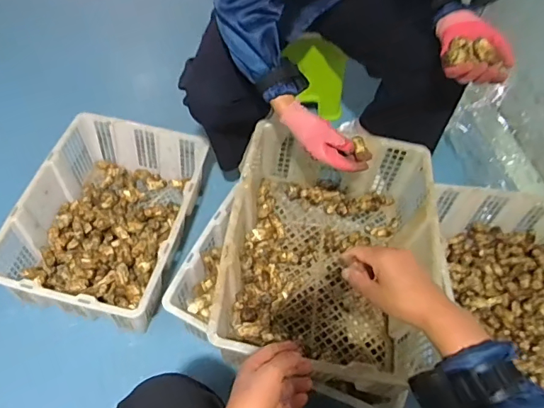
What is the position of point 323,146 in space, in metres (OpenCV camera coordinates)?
(0.090, -0.102, 0.818)

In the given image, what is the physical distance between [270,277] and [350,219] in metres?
0.25

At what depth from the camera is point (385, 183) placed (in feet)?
3.40

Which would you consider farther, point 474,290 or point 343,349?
point 474,290

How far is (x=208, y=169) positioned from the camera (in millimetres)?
1294

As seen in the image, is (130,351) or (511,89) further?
(511,89)

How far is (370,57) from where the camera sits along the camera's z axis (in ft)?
3.62

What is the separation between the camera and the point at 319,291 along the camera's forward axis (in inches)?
36.84

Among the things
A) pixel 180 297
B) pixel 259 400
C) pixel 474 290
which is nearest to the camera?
pixel 259 400

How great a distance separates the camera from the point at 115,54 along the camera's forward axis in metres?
1.74

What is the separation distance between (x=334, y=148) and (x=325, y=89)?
2.057 feet

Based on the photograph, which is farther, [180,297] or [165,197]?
[165,197]

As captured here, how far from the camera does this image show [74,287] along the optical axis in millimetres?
1002

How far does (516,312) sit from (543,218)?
1.048 feet

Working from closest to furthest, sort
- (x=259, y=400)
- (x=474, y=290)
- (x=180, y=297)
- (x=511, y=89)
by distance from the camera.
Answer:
(x=259, y=400) < (x=180, y=297) < (x=474, y=290) < (x=511, y=89)

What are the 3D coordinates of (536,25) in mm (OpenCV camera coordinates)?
(715, -485, 1300)

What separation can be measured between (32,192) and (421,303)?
889mm

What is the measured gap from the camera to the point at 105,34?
5.899ft

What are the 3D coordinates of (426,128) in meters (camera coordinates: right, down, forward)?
(0.343, -0.168, 1.050)

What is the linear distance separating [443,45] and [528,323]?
2.146 feet

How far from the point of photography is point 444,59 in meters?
0.81

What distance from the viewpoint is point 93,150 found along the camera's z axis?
1254 millimetres

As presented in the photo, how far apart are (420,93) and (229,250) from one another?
56.8 cm
